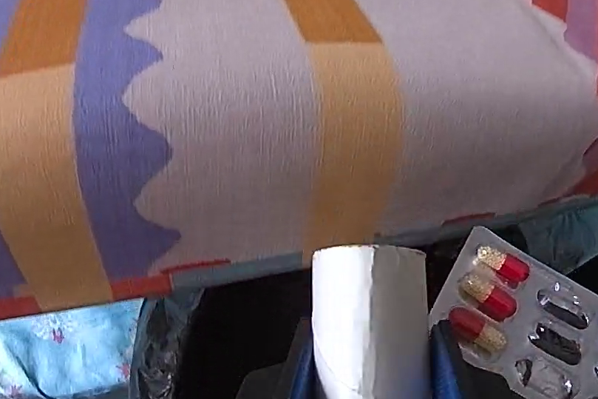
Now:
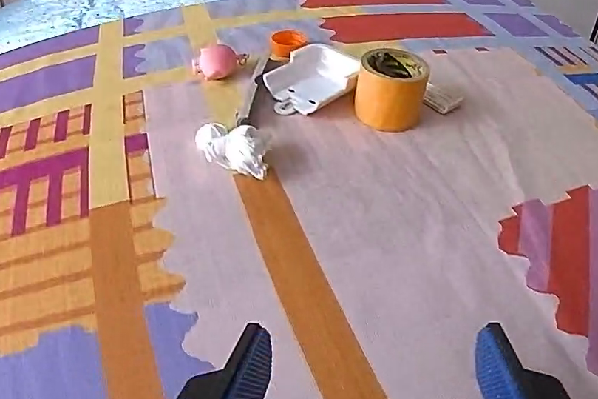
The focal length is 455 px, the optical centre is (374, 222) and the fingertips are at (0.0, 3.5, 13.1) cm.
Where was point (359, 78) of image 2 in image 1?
out of view
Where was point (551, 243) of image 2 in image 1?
out of view
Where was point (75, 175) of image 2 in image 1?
out of view
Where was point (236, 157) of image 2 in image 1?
out of view
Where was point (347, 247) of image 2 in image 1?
out of view
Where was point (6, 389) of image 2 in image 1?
out of view
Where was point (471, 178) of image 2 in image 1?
out of view
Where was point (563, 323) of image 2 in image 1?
[539, 3]
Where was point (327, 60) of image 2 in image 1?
out of view
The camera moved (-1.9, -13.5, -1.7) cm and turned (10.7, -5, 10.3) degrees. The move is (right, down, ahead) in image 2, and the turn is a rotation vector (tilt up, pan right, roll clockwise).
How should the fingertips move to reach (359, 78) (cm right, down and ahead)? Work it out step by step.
Match in image 1: out of view, so can't triangulate
Depth ≈ 29.0 cm
Right of the camera ≈ -1.0 cm
Down from the camera ≈ -9.5 cm
From the fingertips = (right, down, depth) − fingertips = (-1.0, -9.5, 29.0) − (0.0, 3.5, 13.1) = (-1.0, -13.0, 15.9) cm
If I closed now, would that point be between the fingertips? no
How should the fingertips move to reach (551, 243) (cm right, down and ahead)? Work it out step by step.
Match in image 1: out of view, so can't triangulate
Depth ≈ 25.6 cm
Right of the camera ≈ 10.5 cm
Down from the camera ≈ 1.2 cm
From the fingertips = (right, down, depth) − fingertips = (10.5, 1.2, 25.6) − (0.0, 3.5, 13.1) = (10.5, -2.3, 12.5) cm
If I closed now, would that point be between the fingertips? no
